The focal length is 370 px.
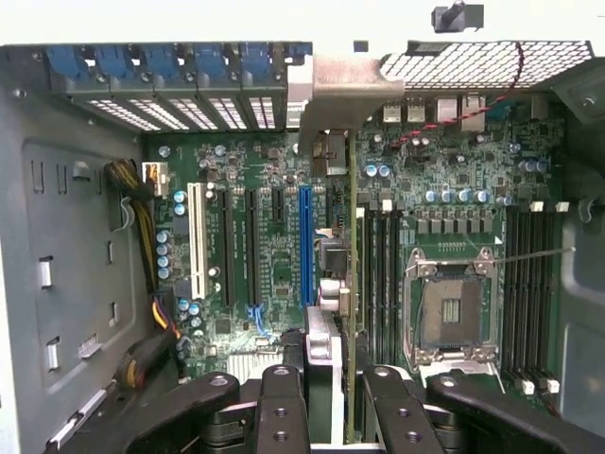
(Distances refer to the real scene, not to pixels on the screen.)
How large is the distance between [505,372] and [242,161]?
0.269 metres

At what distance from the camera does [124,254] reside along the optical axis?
9.78 inches

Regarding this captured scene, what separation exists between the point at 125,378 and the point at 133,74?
0.171 m

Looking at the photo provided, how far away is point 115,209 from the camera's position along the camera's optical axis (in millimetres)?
232

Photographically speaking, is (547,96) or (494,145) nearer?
(547,96)

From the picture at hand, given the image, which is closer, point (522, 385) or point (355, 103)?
point (355, 103)

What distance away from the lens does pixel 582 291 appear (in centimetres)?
28.2

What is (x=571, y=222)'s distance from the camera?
29.0 cm

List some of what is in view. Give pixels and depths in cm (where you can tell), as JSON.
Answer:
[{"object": "motherboard", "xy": [274, 273], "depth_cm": 29.0}, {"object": "CPU socket", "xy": [451, 313], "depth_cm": 29.8}, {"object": "gpu", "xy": [334, 284]}]

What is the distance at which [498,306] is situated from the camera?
300mm

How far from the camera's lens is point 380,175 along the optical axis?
0.286 meters

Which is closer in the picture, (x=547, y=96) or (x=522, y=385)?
(x=547, y=96)

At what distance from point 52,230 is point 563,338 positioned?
14.31 inches

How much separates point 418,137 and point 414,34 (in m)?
0.155

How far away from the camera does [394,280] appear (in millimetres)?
292

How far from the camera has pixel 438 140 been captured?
28.6 centimetres

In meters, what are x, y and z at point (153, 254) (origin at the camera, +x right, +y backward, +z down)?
(-0.111, -0.278, 0.017)

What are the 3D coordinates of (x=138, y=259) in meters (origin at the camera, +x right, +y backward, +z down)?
(-0.119, -0.270, 0.020)
